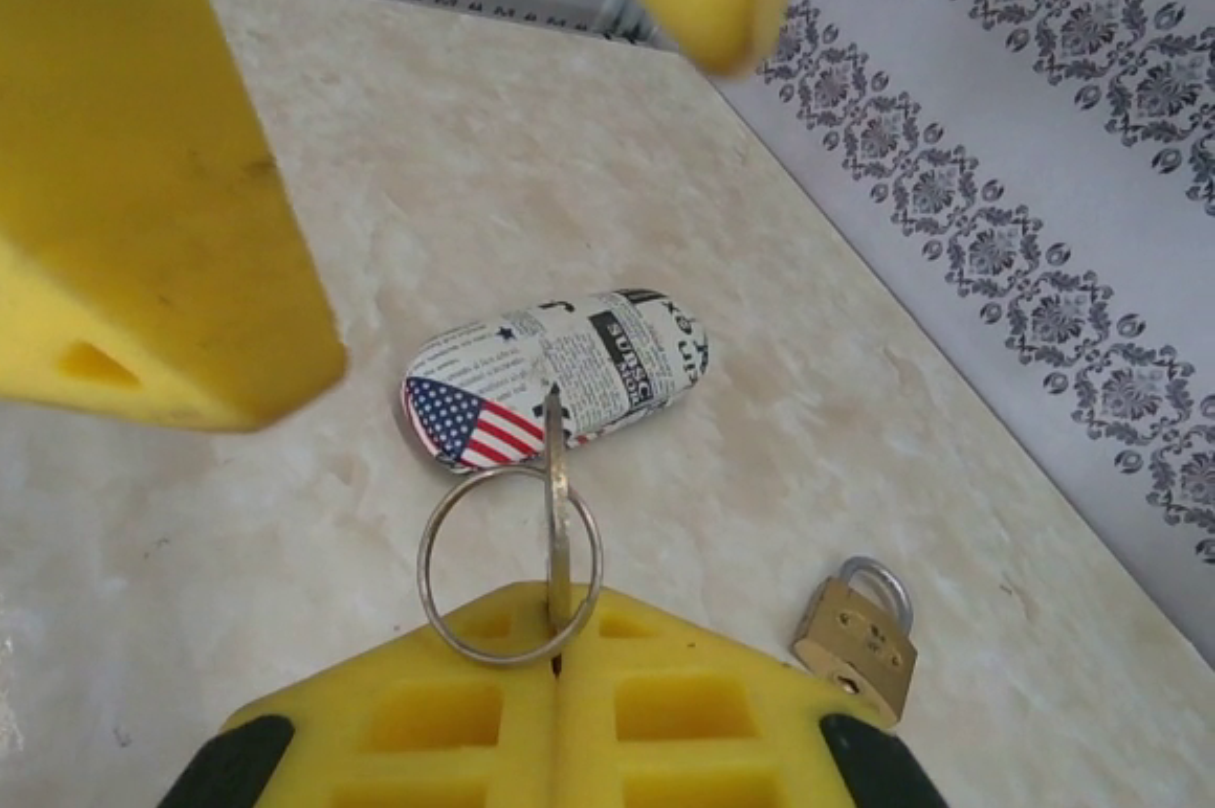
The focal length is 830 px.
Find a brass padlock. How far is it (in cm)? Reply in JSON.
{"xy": [853, 643], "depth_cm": 33.3}
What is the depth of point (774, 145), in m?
0.682
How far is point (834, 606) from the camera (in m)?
0.345
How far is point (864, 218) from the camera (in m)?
0.619
